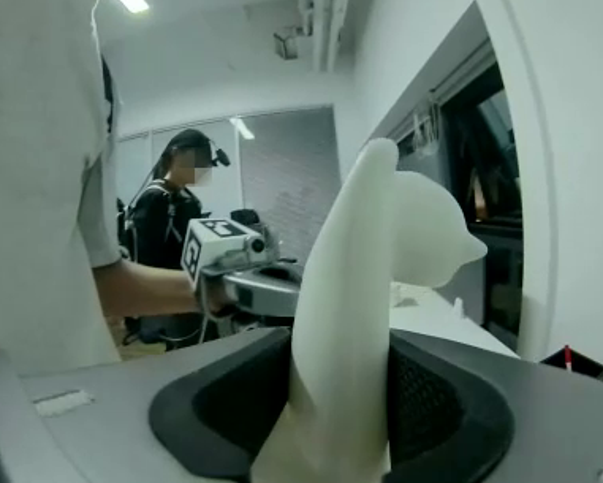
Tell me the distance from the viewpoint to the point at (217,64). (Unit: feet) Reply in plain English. It's 6.9 feet away.
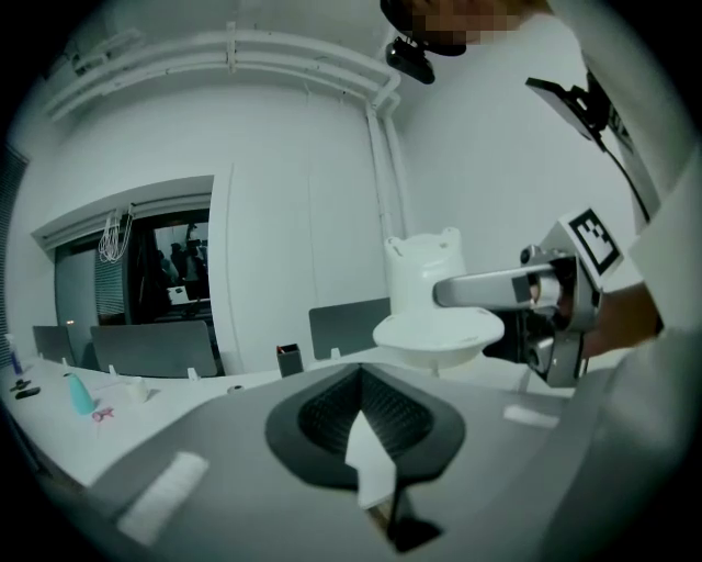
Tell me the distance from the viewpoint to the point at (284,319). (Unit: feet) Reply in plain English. It's 2.7 feet away.
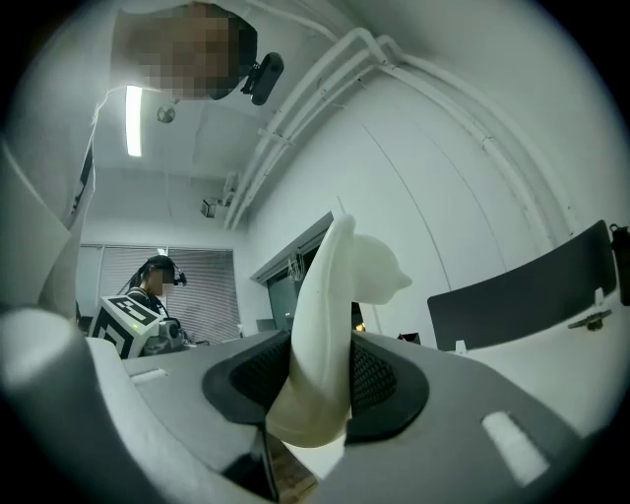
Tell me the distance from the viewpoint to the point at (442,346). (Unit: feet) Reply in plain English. It's 1.3 feet away.
